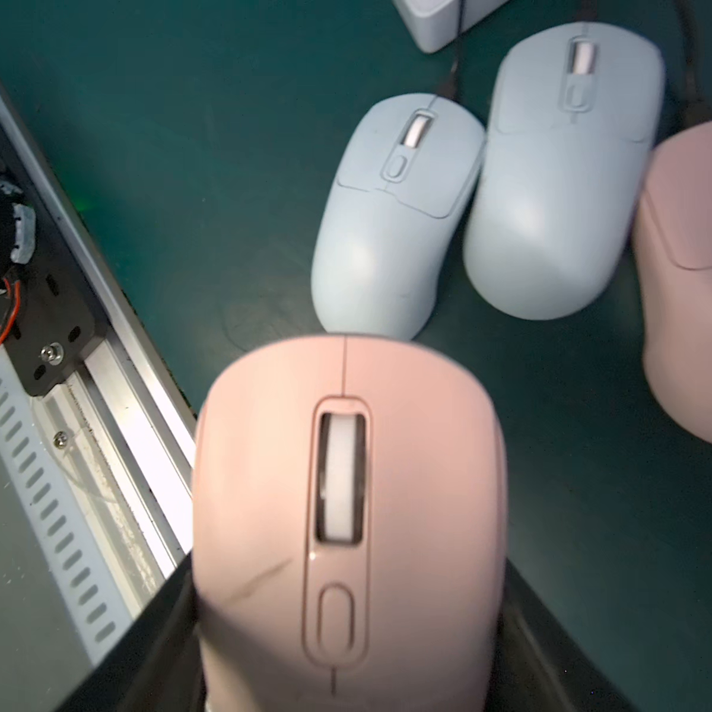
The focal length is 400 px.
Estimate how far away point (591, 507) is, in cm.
16.5
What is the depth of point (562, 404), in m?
0.170
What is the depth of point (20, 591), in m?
0.254
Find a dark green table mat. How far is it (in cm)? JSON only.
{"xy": [197, 155], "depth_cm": 23.3}
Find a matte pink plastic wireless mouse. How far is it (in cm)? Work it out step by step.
Location: (347, 493)
Opposite edges: (193, 523), (505, 523)
Size in pixels = 505 - 193 = 312 px
Actual size ≈ 5.9 cm
Distance = focal length · actual size / size in pixels = 400 · 5.9 / 312 = 7.6 cm
